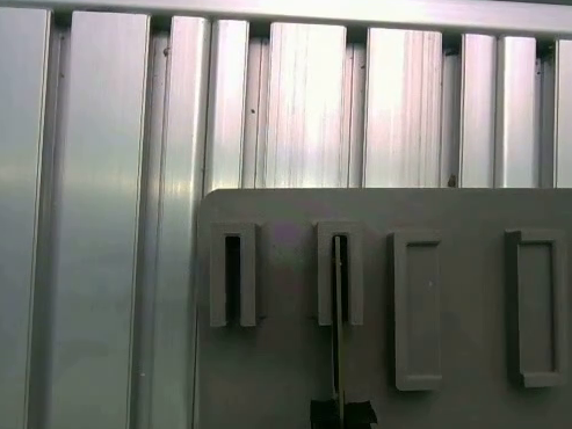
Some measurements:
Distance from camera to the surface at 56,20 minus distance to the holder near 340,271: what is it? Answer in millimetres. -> 46 mm
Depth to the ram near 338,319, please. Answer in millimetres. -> 152 mm
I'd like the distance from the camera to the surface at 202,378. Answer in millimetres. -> 173 mm
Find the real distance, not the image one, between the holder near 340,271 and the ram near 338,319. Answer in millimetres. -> 16 mm
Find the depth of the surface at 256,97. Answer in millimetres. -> 193 mm
